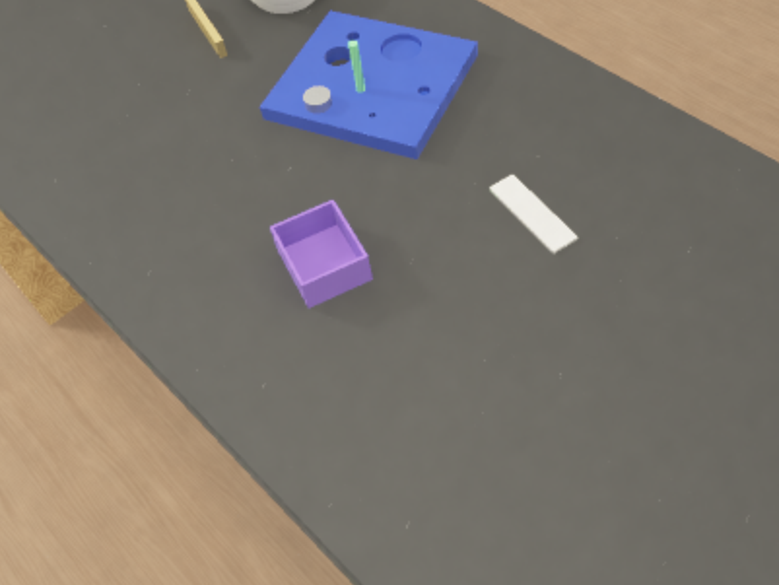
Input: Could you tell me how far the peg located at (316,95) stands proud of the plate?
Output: 1 centimeter
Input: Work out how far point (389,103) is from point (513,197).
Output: 16 centimeters
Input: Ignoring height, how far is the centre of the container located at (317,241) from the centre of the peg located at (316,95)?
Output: 18 centimeters
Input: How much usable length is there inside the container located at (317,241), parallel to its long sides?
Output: 7 centimeters
